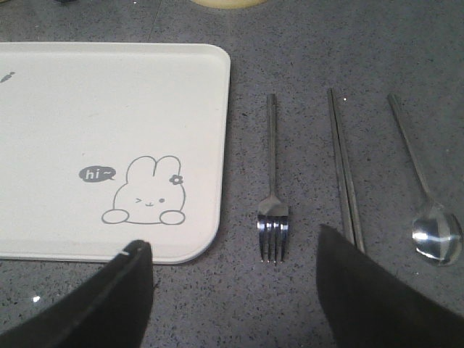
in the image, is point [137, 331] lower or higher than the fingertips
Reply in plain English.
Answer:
Point [137, 331] is lower in the image.
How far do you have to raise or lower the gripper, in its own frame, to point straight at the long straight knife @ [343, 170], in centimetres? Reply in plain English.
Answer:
The gripper's vertical error to the long straight knife @ [343, 170], expressed in its own frame, is 4 centimetres down.
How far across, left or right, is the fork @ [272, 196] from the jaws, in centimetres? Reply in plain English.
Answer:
Measured sideways from the fingers, the position of the fork @ [272, 196] is 3 centimetres to the right.
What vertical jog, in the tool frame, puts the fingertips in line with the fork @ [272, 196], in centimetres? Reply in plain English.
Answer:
In the gripper's frame, the vertical correction needed to align with the fork @ [272, 196] is 6 centimetres down.
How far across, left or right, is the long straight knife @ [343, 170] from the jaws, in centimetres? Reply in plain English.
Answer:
Measured sideways from the fingers, the position of the long straight knife @ [343, 170] is 9 centimetres to the right.
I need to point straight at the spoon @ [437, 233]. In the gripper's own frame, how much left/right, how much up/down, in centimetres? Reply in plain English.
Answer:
Aligning the claw with the spoon @ [437, 233] in gripper coordinates takes 15 centimetres to the right and 7 centimetres down.
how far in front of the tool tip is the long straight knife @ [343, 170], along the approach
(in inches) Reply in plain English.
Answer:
The approach-axis offset between the TCP and the long straight knife @ [343, 170] is 8 inches.
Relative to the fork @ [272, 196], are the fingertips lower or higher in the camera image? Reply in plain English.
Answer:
In the camera image, the fingertips appear lower than the fork @ [272, 196].
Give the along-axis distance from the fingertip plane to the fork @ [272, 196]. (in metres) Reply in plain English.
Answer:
The approach-axis offset between the TCP and the fork @ [272, 196] is 0.17 metres.
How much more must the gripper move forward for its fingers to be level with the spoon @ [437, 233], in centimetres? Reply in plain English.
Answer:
The spoon @ [437, 233] lies ahead of the gripper tips, along the gripper axis, by 14 centimetres.
